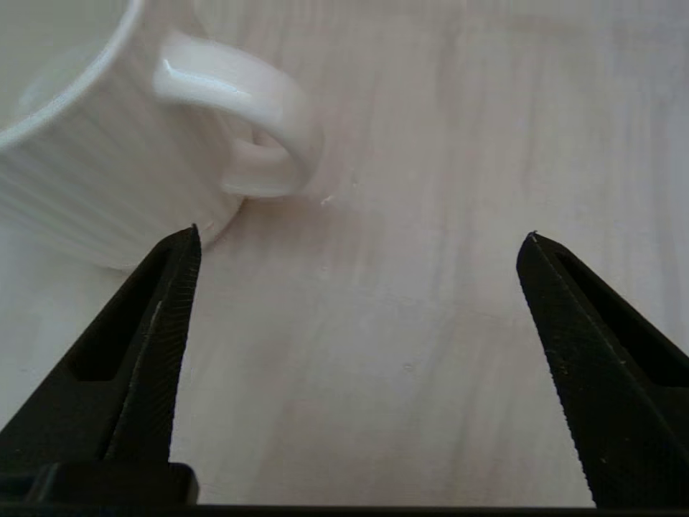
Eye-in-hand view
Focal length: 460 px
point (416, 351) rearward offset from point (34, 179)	6.1 cm
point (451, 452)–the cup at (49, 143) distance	14.5 cm
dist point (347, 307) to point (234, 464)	6.8 cm
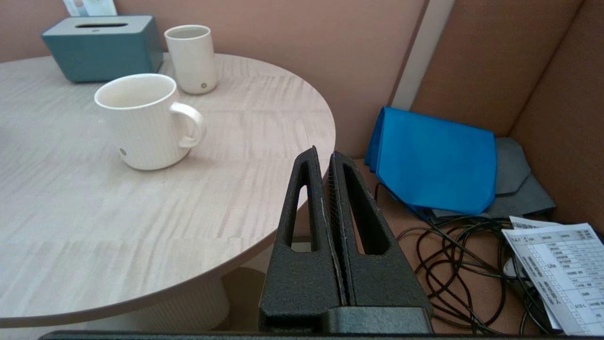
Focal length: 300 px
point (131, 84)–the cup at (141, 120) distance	8.1 cm
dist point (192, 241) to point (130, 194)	11.7 cm
